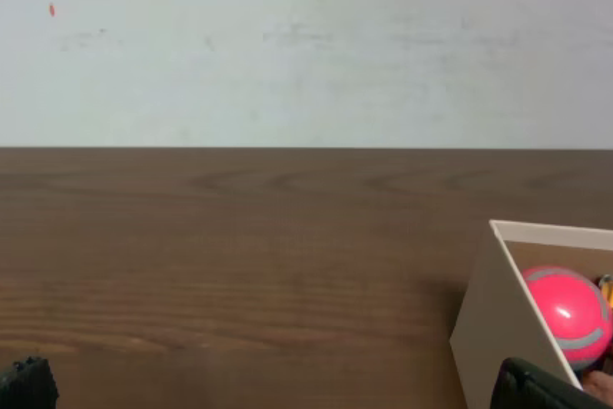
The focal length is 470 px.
Do you know how far the fingertips are from the red ball? Report lengths in centimeters.
20.8 cm

